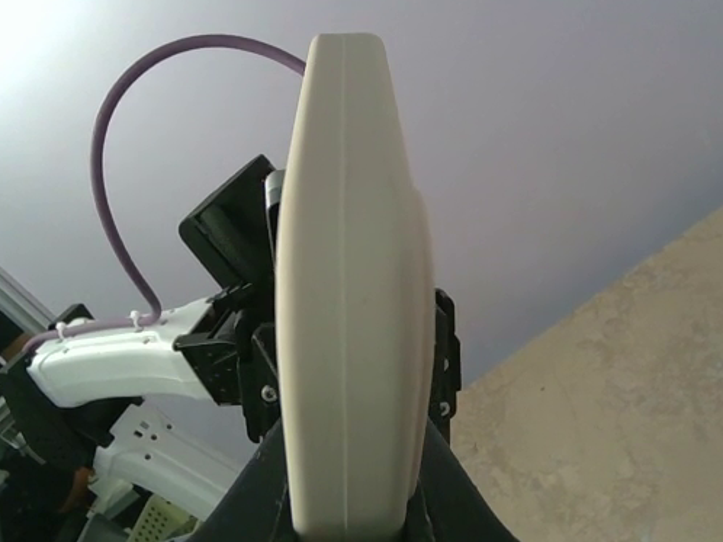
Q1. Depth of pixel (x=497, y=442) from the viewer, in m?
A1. 0.667 meters

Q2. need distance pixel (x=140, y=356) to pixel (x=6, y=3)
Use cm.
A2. 52.6 centimeters

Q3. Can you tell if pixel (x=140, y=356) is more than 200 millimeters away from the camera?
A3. Yep

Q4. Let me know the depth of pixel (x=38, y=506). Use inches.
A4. 131.1 inches

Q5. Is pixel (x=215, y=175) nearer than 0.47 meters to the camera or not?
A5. Nope

